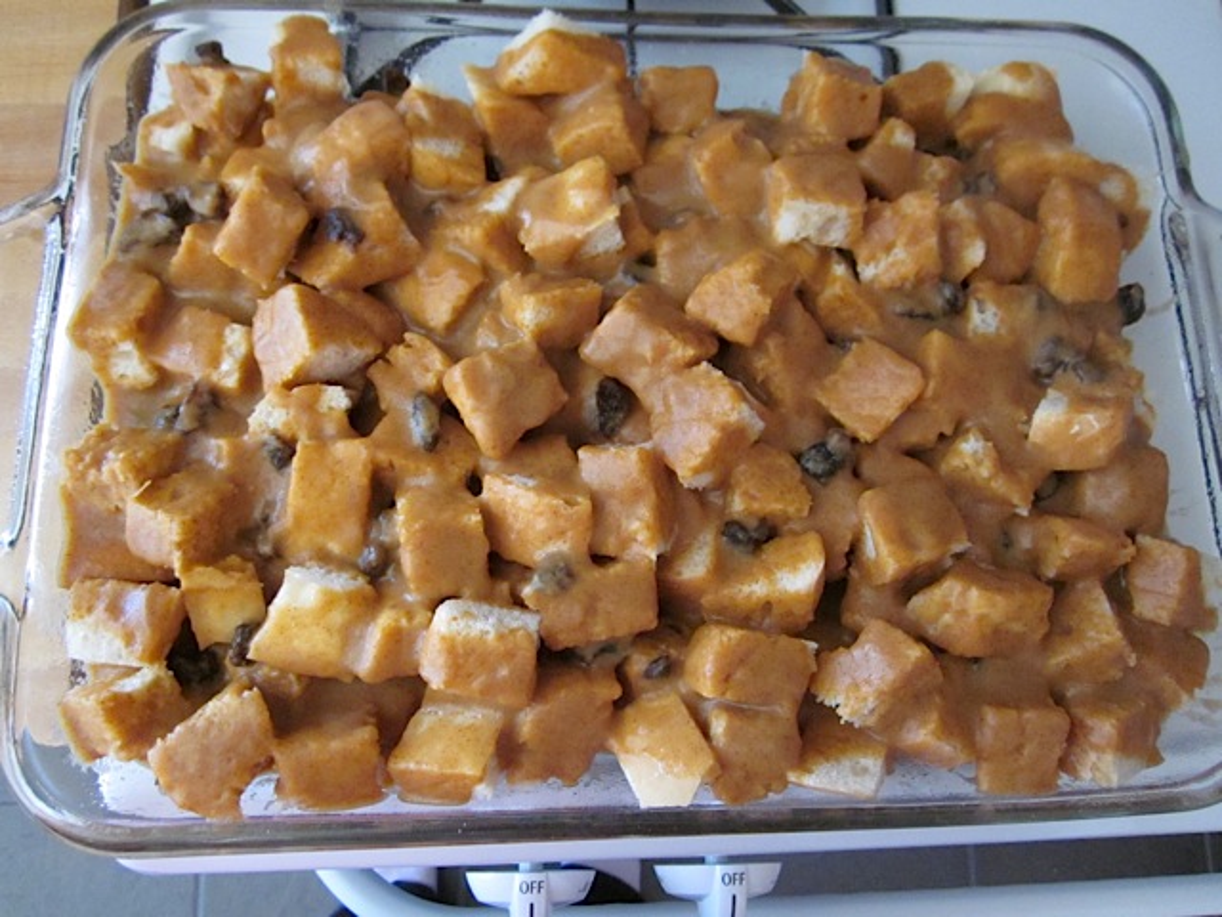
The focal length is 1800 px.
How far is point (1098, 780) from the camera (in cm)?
55.4
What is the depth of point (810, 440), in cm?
56.0
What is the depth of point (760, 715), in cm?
53.4
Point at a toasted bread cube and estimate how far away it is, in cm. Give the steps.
Location: (982, 610)
Edges: (907, 610), (1047, 610)
Size in pixels = 1047 - 907 = 140 px
Real size ≈ 4.2 cm
Distance = focal length × real size / size in pixels = 1800 × 4.2 / 140 = 54.0 cm
